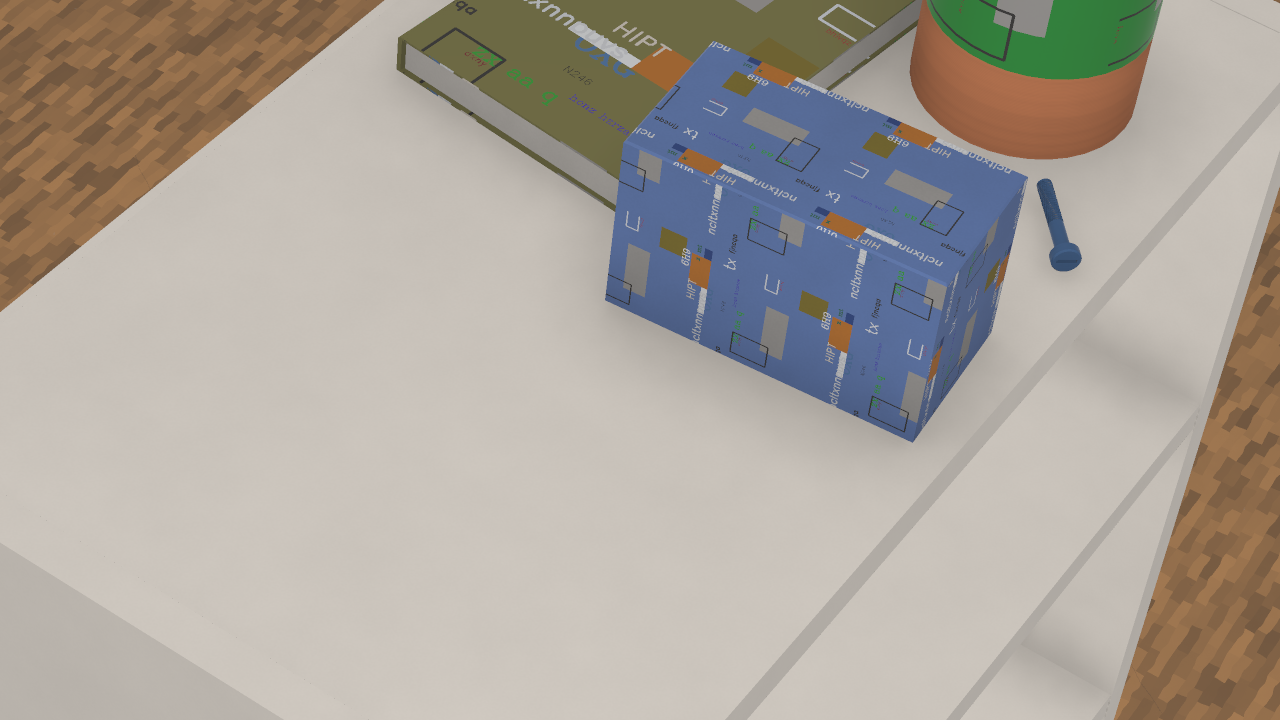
I'd like the distance from the camera to the bolt near (1062, 248). Use m. Answer in JSON. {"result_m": 1.20}
I'd like the distance from the camera to the box near (812, 238). Use m. Answer in JSON. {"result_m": 1.11}
I'd like the distance from the camera to point (519, 152). Use m. Answer in JSON. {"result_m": 1.23}
I'd like the distance from the camera to point (693, 342). Use m. Answer in JSON. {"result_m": 1.17}
I'd like the distance from the camera to point (1081, 360). Use m. Answer in JSON. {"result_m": 1.47}
